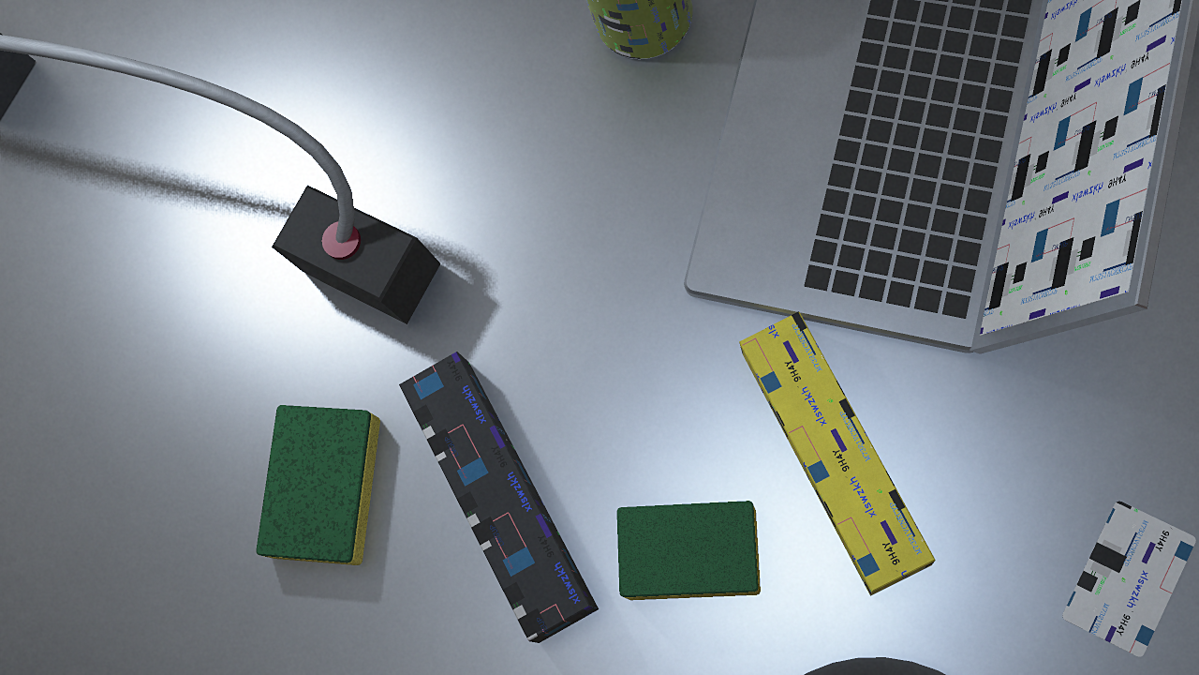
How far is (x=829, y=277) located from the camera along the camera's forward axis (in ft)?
3.194

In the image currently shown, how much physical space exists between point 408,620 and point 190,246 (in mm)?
335

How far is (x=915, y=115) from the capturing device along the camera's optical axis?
39.05 inches

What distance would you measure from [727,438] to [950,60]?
0.312 meters

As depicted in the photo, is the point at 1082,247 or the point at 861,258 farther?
the point at 861,258

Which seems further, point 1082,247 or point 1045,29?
point 1045,29

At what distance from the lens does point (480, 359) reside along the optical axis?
101.4 centimetres

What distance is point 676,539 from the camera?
36.33 inches

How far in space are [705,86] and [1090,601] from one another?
44.6cm

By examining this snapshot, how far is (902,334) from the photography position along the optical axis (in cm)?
95.7

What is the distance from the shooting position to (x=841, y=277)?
972 millimetres

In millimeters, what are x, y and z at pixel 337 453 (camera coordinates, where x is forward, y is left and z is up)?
(985, 183, -81)

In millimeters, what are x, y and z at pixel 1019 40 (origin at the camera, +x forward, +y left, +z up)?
(994, -297, 209)

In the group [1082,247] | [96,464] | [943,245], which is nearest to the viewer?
[1082,247]

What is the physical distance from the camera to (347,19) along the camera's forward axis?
43.29 inches

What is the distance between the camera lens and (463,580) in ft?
3.204

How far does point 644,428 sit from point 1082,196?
32.7cm
